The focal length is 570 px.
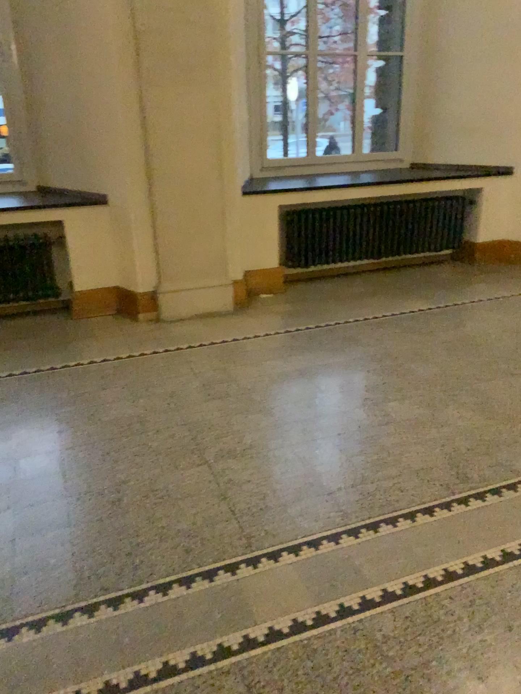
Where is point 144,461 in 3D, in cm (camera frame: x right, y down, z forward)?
(-52, 55, 261)

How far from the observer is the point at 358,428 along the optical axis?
283 cm

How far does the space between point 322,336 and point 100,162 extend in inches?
83.1

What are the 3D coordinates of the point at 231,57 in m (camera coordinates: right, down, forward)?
(-0.21, -2.05, 4.16)

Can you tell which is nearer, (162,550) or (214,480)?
(162,550)

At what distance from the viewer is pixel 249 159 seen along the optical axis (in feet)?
15.8

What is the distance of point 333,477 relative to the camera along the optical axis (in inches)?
96.8

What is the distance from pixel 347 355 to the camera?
3689 mm

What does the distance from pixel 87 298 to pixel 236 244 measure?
1.29 m

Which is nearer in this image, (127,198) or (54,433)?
(54,433)

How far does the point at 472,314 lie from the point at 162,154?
2.59 metres

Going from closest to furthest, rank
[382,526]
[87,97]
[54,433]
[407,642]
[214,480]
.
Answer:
[407,642]
[382,526]
[214,480]
[54,433]
[87,97]

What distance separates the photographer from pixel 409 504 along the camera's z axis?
2.26 meters

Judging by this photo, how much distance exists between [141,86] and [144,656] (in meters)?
3.54

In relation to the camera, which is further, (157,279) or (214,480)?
(157,279)

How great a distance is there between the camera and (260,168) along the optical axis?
16.3 ft

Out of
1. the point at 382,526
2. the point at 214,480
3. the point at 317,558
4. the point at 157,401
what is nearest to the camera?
the point at 317,558

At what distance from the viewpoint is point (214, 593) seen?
1859 millimetres

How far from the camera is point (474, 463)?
2.53 metres

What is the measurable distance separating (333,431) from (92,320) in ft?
8.13

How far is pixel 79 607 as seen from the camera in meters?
1.82

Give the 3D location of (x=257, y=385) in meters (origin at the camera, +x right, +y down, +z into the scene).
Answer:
(-0.01, 0.26, 3.32)

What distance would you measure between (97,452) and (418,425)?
155 cm
